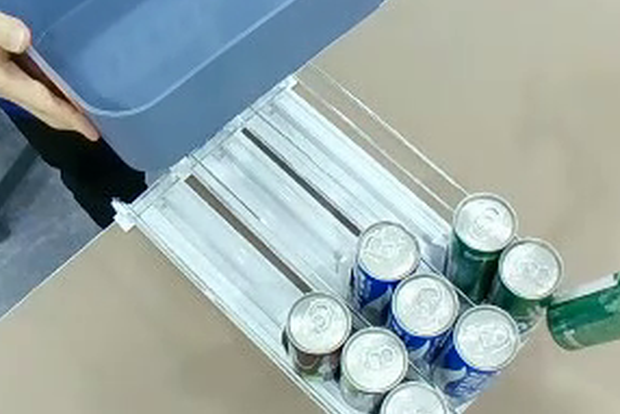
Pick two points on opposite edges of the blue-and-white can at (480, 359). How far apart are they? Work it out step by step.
Real span ≈ 4.6 cm
Endpoints: (454, 332), (495, 374)
Span in pixels = √((495 − 454)² + (374 − 332)²) = 59 px
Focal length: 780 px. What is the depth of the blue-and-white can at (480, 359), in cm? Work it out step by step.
Depth = focal length × real span / span in pixels = 780 × 4.6 / 59 = 60.8 cm
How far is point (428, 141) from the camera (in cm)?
80.1
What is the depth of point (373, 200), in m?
0.775
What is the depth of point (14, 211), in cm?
179.4
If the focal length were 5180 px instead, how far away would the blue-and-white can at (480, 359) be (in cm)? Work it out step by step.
Depth = focal length × real span / span in pixels = 5180 × 4.6 / 59 = 403.9 cm
